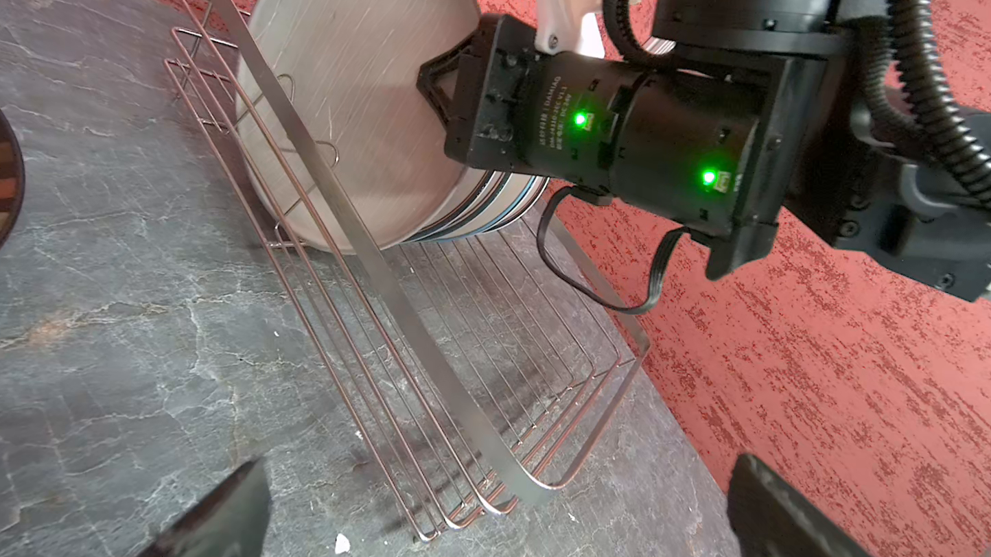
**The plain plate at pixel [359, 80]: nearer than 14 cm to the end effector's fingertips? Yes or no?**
No

